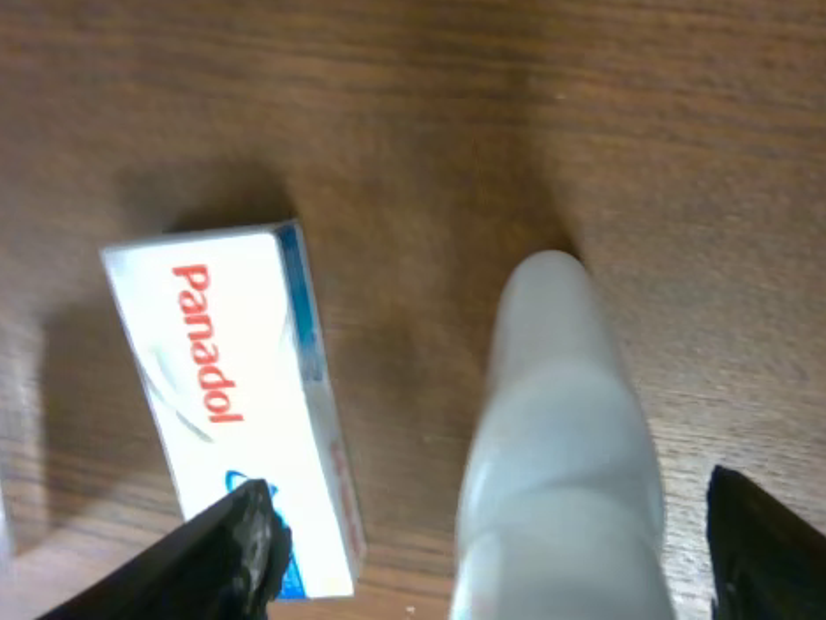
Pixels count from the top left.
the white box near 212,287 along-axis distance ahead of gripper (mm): 71
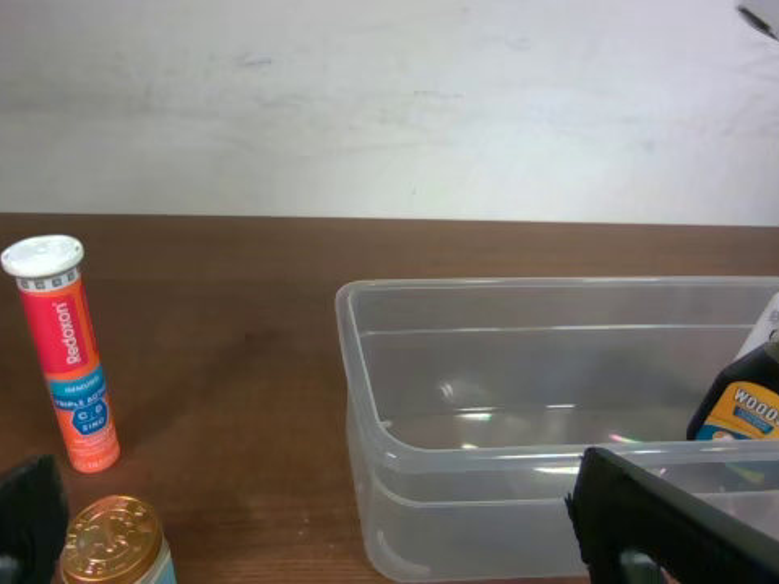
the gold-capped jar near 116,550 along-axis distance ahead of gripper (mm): 70
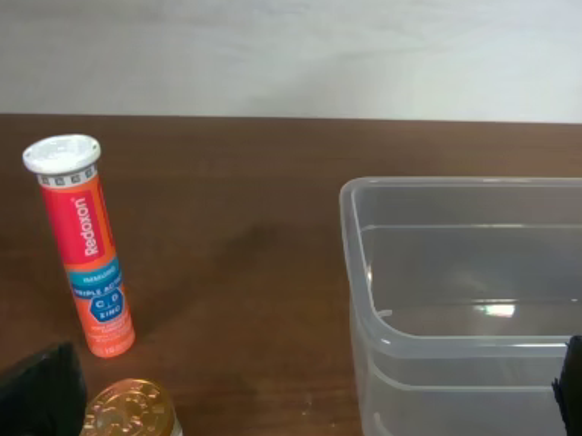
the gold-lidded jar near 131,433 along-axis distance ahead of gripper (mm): 69
